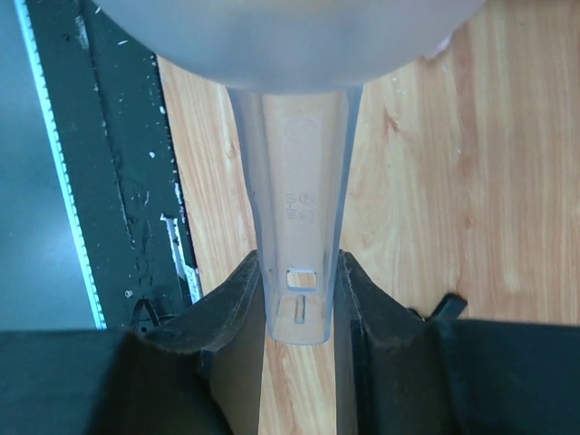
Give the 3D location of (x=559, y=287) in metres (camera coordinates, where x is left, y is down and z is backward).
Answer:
(-0.237, 0.062, -0.334)

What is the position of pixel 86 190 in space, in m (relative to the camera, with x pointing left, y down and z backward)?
(0.207, -0.027, -0.398)

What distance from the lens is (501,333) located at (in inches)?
1.33

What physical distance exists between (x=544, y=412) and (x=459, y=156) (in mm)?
331

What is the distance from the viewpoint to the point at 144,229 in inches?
15.65

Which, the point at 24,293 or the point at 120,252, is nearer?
the point at 120,252

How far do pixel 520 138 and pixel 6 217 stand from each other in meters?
0.515

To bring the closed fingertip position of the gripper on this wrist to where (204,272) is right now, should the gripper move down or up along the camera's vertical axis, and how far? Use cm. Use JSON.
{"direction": "down", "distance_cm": 3.9}

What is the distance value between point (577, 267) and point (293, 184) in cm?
33.9

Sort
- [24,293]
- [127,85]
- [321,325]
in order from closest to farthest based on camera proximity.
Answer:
[321,325] < [127,85] < [24,293]

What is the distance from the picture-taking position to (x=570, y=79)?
0.986 ft

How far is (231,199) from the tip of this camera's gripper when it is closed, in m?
0.236

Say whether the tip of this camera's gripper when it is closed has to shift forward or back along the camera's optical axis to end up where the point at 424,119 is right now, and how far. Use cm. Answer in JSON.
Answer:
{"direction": "forward", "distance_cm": 17.9}

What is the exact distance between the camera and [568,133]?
308mm

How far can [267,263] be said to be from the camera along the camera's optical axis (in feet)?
0.403

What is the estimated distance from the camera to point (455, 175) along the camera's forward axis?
0.332 m

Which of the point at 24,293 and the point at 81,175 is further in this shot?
the point at 24,293

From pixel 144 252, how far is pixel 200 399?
1.219 ft

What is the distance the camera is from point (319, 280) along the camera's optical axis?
12.5 centimetres

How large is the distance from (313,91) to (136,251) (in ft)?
1.197

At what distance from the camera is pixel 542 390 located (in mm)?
30

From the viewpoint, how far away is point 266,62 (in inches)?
2.98

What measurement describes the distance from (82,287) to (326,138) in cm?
41.7

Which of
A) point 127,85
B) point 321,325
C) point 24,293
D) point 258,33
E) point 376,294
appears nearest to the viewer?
point 258,33

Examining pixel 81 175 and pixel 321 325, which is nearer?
pixel 321 325

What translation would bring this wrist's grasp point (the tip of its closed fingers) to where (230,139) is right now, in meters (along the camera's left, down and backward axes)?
(0.053, -0.090, -0.215)

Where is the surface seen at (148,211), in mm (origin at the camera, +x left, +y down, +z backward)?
(142, -6, -393)
